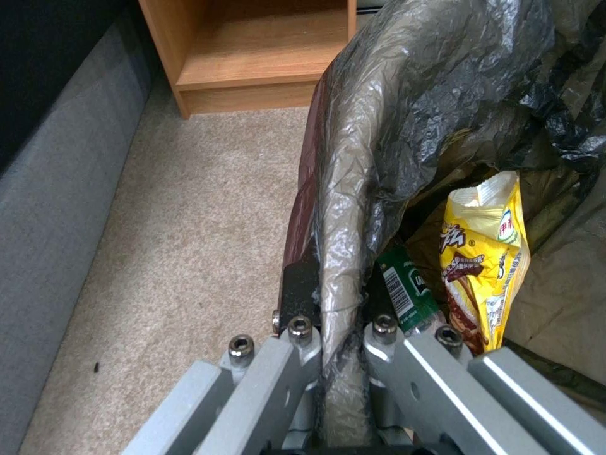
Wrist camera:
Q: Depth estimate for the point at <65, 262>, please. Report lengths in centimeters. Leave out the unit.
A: 49.7
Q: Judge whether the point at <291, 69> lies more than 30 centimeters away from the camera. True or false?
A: true
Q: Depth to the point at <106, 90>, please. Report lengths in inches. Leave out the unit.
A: 24.2
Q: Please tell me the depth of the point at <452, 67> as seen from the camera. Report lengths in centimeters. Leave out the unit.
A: 13.3
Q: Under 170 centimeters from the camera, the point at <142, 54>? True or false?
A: true
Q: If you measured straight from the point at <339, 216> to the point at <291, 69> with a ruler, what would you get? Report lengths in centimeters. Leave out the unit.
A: 60.6
